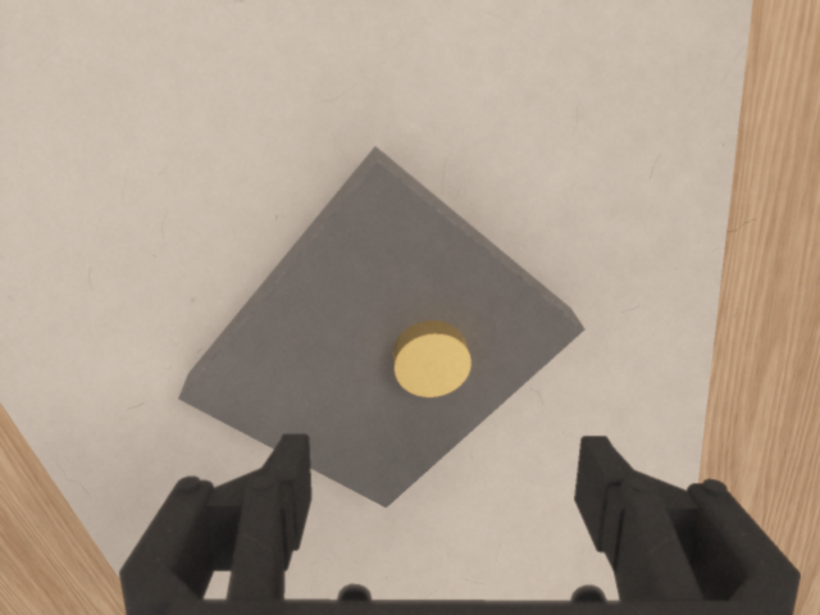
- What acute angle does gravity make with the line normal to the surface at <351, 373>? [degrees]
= 0
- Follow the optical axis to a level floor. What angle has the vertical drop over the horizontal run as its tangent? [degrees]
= 60
